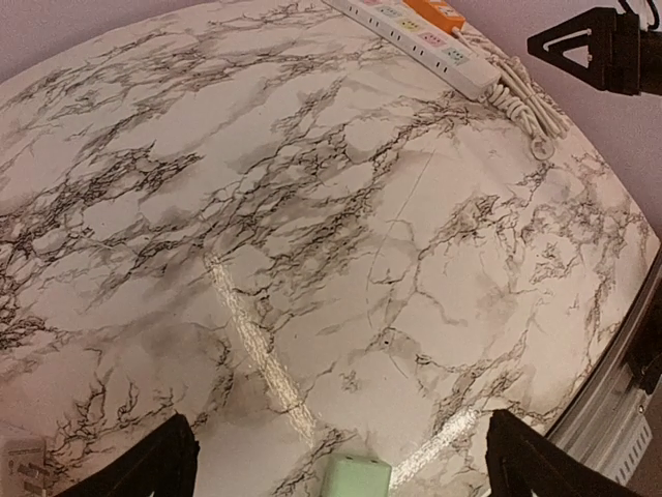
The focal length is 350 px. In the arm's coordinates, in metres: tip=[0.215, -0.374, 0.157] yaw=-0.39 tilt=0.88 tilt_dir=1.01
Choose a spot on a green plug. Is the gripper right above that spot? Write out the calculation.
Green plug: at (353, 475)
Where the gripper would land: (299, 419)
Gap right in the picture ≈ 0.033 m
Gap up in the picture ≈ -0.037 m
Picture right, in the arm's axes = (cos(yaw), sin(yaw)) = (cos(-0.39), sin(-0.39)) = (0.925, -0.380)
Picture up, in the arm's axes = (-sin(yaw), cos(yaw)) = (0.380, 0.925)
Move = gap right × picture right + gap up × picture up = 0.033 × (0.925, -0.380) + (-0.037) × (0.380, 0.925) = (0.016, -0.047) m
New position = tip + move = (0.215, -0.374) + (0.016, -0.047) = (0.231, -0.421) m
Distance to move = √(0.016² + (-0.047)²) = 0.050 m
Lined up (within 0.02 m)? 0.050 ≥ 0.02, so no
